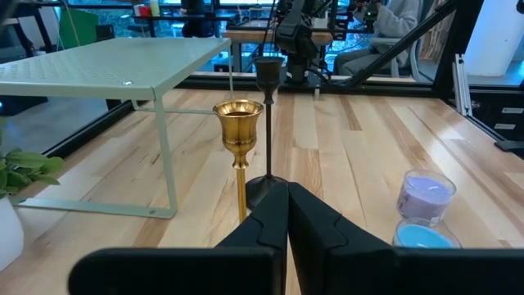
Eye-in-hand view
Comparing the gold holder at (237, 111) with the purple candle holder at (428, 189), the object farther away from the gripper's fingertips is the purple candle holder.
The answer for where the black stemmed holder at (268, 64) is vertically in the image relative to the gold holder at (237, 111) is up.
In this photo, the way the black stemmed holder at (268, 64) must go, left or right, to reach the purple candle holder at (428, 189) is right.
